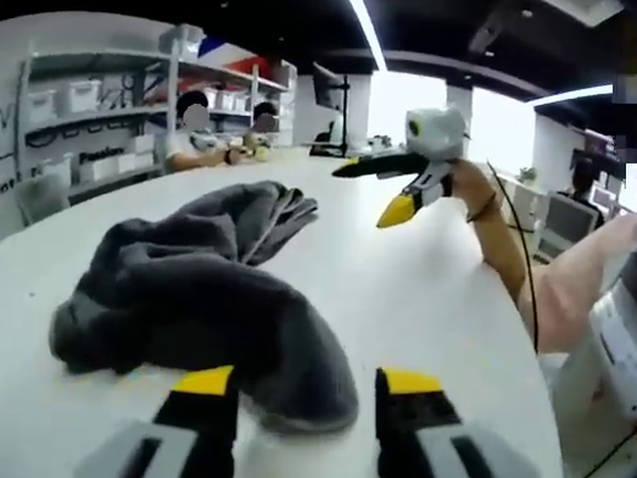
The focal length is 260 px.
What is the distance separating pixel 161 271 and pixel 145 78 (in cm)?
321.5

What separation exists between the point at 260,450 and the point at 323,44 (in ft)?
18.656

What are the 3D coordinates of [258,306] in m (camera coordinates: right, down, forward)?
(-0.038, 0.043, 0.156)

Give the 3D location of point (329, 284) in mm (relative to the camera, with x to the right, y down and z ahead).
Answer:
(12, 50, 278)

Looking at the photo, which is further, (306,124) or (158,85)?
(306,124)

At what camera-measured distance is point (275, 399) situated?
0.430 feet

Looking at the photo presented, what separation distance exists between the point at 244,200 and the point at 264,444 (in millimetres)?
301

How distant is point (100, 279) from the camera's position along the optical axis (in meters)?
0.168

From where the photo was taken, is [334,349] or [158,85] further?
[158,85]

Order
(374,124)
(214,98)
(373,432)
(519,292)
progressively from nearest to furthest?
(373,432) → (519,292) → (214,98) → (374,124)

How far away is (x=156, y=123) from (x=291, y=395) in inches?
126.09

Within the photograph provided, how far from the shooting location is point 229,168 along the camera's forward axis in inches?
42.93

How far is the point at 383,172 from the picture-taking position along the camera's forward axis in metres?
0.365

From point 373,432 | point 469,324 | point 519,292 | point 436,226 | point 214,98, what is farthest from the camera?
point 214,98

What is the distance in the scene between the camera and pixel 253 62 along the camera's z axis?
13.124 ft

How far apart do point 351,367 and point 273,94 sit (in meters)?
5.405

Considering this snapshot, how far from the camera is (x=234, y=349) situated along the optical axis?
0.161 meters

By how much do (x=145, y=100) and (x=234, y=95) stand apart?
1218 mm

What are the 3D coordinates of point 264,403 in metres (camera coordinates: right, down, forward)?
(-0.033, 0.101, 0.132)

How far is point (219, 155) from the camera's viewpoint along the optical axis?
1.256 meters

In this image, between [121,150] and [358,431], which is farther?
[121,150]

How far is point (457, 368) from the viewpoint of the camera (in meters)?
0.165

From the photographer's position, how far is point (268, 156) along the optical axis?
4.502 ft
